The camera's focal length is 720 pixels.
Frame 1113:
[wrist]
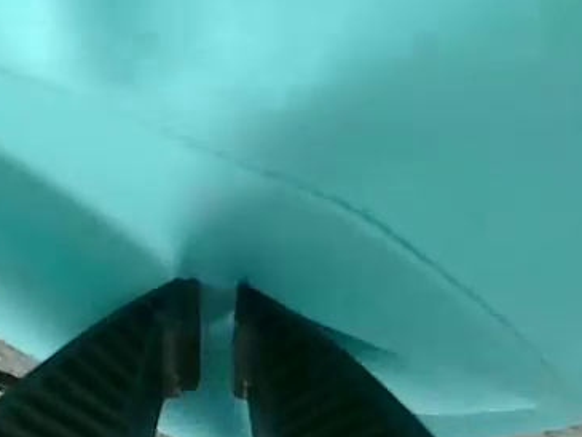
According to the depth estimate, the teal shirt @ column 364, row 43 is 8.9 cm from the camera.
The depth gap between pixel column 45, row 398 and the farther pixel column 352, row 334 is 2.9 cm.
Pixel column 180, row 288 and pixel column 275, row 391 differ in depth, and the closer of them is pixel column 275, row 391.
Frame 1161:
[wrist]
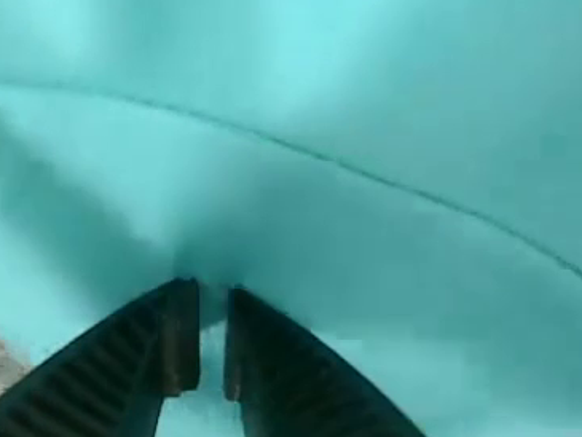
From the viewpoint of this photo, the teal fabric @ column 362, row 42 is 10.0 cm away.
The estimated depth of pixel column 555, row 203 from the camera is 11.3 cm.
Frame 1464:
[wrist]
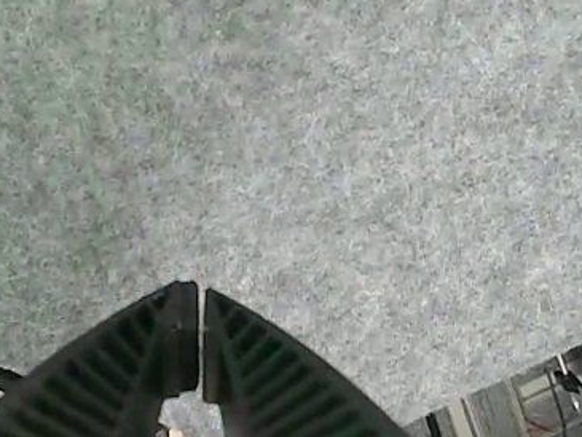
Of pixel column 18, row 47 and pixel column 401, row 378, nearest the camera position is pixel column 18, row 47.
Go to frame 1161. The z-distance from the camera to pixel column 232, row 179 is 11.0 cm.
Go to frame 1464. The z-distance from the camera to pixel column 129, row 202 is 22.7 cm.
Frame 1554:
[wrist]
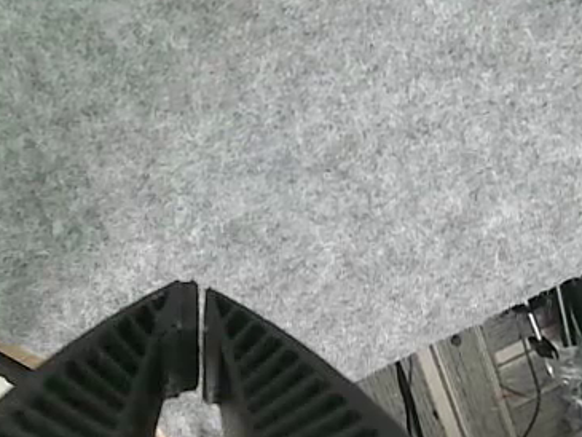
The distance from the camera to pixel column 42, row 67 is 20.8 cm.
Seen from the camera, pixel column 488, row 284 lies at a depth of 26.9 cm.
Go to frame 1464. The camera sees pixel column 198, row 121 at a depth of 22.5 cm.
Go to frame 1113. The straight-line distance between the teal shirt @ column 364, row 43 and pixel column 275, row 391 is 4.9 cm.
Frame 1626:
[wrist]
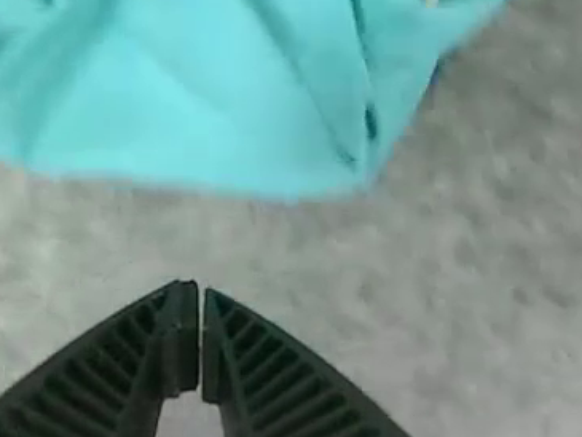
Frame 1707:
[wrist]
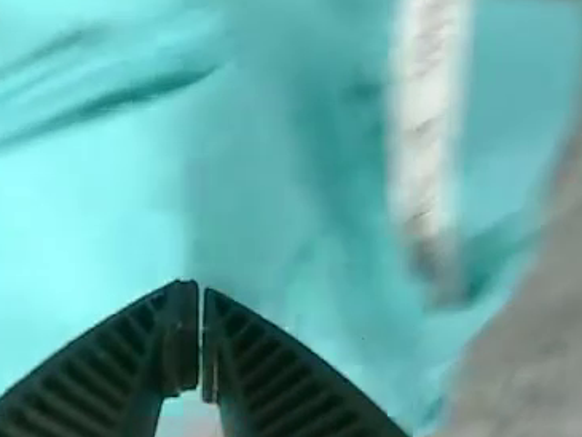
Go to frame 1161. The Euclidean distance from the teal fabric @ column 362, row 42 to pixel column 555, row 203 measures 4.0 cm.
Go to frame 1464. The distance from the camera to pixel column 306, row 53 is 22.7 cm.
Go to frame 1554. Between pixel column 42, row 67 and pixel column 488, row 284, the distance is 17.2 cm.
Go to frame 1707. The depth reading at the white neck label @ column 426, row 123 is 13.6 cm.
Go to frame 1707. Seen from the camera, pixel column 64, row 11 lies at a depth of 12.2 cm.
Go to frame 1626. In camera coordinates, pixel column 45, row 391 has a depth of 9.8 cm.
